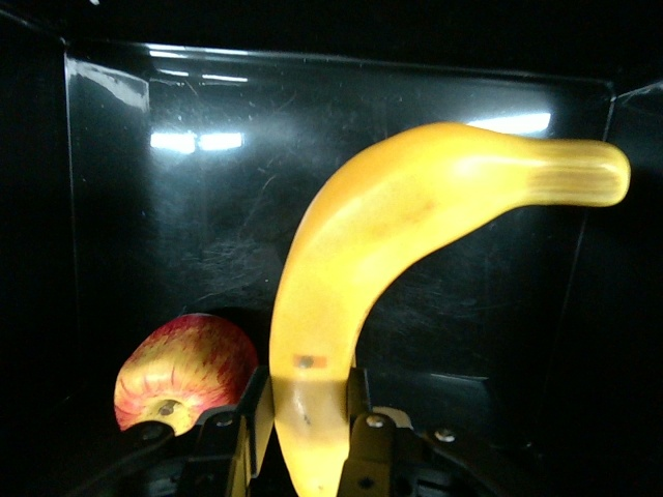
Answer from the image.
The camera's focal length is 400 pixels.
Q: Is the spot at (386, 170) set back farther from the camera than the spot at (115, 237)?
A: No.
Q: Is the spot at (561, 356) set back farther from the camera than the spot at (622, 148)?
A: Yes.
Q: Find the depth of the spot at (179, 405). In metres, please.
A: 0.192 m.
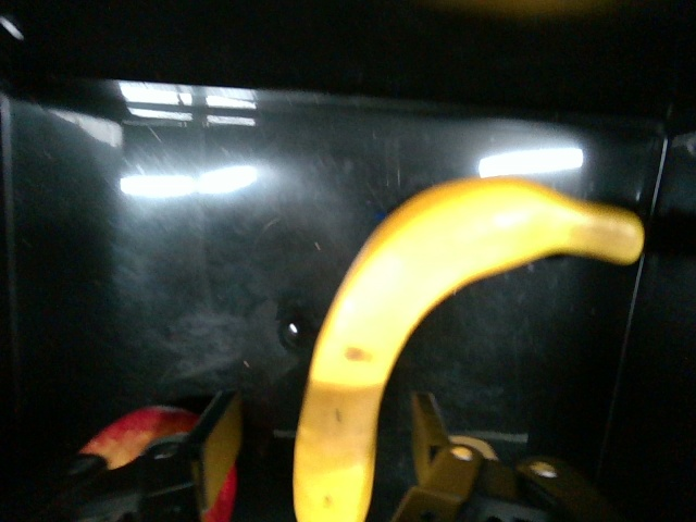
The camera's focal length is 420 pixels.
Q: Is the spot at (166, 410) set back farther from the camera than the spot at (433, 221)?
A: Yes.
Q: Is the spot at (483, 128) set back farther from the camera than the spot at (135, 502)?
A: Yes.
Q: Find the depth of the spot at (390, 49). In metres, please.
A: 0.140 m.
